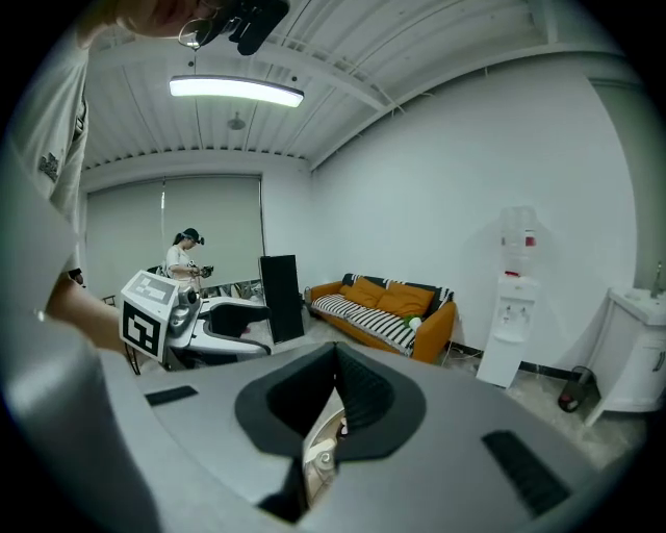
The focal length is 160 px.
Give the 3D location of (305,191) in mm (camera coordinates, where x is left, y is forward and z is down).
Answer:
(629, 3053, -1542)

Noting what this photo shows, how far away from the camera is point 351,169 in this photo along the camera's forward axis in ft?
7.418

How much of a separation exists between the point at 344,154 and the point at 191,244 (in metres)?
2.590

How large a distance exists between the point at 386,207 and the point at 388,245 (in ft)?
1.561

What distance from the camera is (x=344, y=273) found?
2757 mm

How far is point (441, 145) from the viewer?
116.2 cm

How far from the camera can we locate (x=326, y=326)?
2.212m

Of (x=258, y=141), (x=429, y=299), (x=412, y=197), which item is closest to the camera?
(x=429, y=299)

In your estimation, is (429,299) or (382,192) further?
(382,192)

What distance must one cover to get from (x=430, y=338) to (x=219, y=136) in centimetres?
364.9

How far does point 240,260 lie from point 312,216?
166.6cm

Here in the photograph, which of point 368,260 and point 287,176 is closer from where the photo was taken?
point 368,260

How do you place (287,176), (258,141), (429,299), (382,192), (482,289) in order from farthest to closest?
(287,176) → (258,141) → (382,192) → (429,299) → (482,289)

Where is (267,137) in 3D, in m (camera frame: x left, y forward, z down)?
(1.114, 2.050, -2.095)

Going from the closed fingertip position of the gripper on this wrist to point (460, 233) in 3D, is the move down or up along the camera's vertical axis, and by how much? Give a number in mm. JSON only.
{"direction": "up", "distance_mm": 347}

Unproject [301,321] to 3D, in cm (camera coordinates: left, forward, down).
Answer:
(45.6, 199.1, 73.7)

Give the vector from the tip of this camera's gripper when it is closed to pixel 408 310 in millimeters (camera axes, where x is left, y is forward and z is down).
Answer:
(-720, 1331, 392)

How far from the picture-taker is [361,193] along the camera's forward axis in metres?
2.176

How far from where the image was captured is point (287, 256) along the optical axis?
183.7 cm

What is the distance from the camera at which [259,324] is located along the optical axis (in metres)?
2.360

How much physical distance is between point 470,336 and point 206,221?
4.082 m

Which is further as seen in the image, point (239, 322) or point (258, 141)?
point (258, 141)

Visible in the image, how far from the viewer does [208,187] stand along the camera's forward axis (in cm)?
225.1

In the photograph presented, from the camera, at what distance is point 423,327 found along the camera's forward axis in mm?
984

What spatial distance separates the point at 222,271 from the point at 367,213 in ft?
8.705

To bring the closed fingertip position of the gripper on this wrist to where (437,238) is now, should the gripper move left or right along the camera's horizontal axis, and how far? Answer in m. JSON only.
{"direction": "right", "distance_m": 1.031}

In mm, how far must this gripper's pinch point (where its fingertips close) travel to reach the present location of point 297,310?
1983
